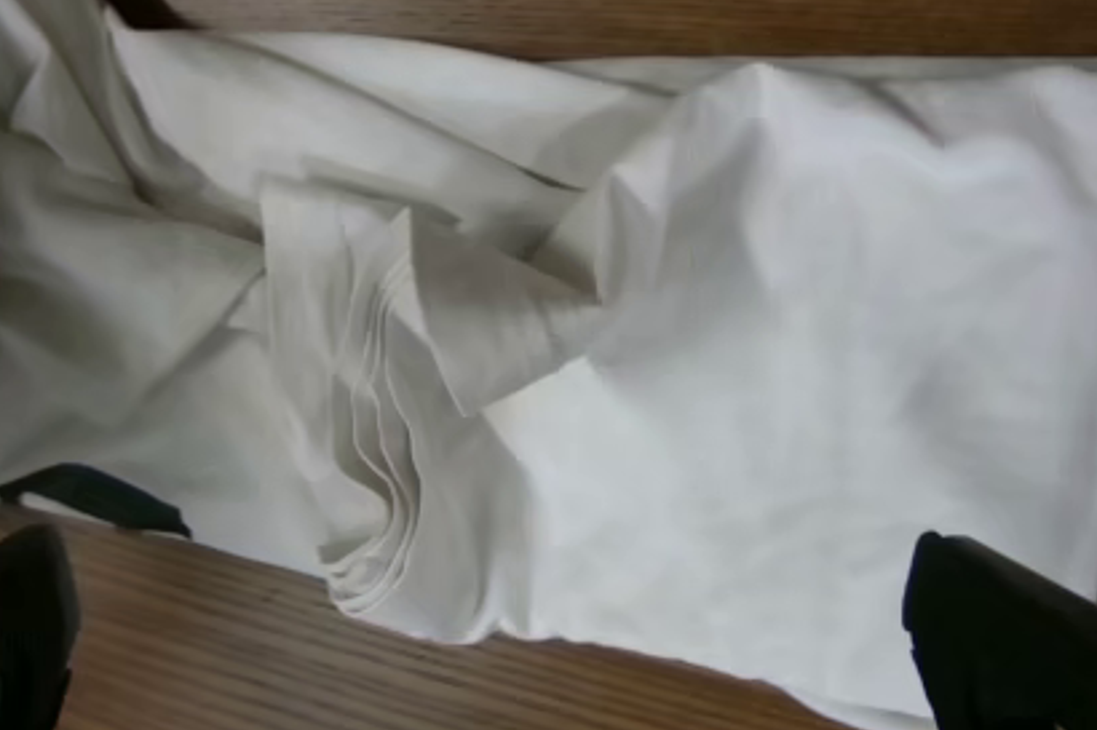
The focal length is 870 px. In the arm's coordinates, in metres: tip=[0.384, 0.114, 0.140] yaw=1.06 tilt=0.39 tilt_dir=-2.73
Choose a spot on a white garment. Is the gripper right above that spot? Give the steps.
White garment: at (560, 346)
Where the gripper would land: (673, 299)
Gap right in the image ≈ -0.023 m
Gap up in the image ≈ -0.010 m
Image right, in the arm's axes = (cos(yaw), sin(yaw)) = (cos(1.06), sin(1.06)) = (0.489, 0.872)
Image up, in the arm's axes = (-sin(yaw), cos(yaw)) = (-0.872, 0.489)
Move = gap right × image right + gap up × image up = -0.023 × (0.489, 0.872) + (-0.010) × (-0.872, 0.489) = (-0.003, -0.025) m
Target = tip + move = (0.384, 0.114) + (-0.003, -0.025) = (0.381, 0.089) m
Length of the move = √((-0.003)² + (-0.025)²) = 0.025 m
Lined up (within 0.02 m)? 0.025 ≥ 0.02, so no
